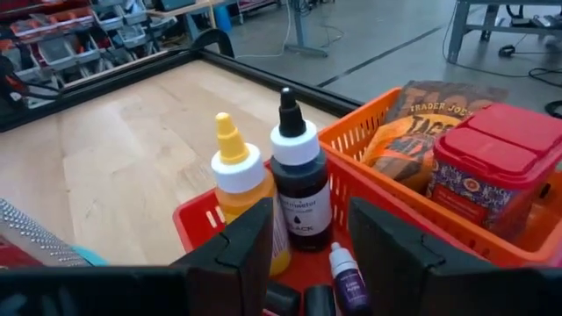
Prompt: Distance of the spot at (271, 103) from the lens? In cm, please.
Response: 40.9

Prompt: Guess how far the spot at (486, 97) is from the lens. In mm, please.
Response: 213

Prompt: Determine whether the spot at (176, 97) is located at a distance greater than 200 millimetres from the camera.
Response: yes

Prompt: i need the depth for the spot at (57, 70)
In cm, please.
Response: 171.4

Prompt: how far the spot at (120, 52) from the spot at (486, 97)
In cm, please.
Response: 221.5

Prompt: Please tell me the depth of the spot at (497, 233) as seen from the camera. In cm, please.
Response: 14.9

